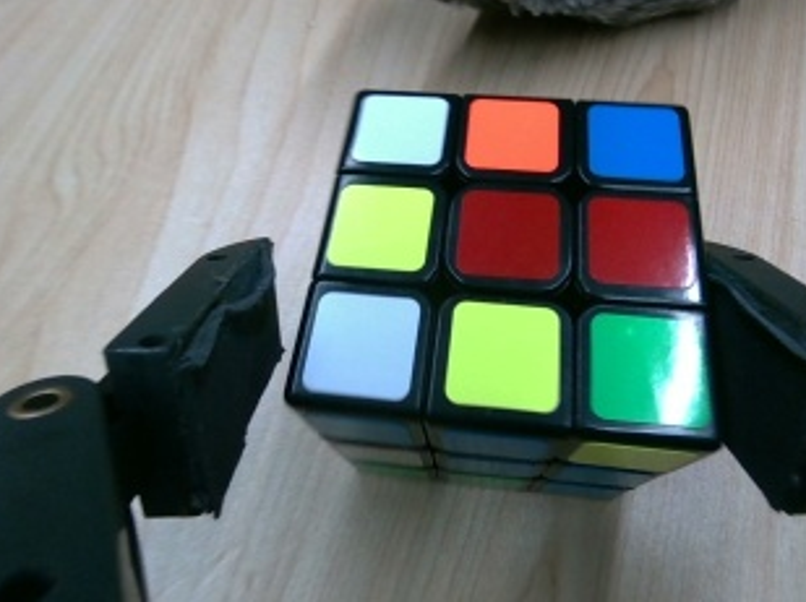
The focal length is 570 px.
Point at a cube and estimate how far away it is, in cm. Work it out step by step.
Location: (507, 256)
Edges: (312, 282), (706, 305)
Span in the image = sqrt((706 - 312)^2 + (305 - 282)^2) = 395 px
True span: about 5.4 cm
Depth = focal length * true span / span in the image = 570 * 5.4 / 395 = 7.8 cm
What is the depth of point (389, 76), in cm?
17.5
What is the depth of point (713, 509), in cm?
11.6
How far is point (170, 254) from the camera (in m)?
0.151
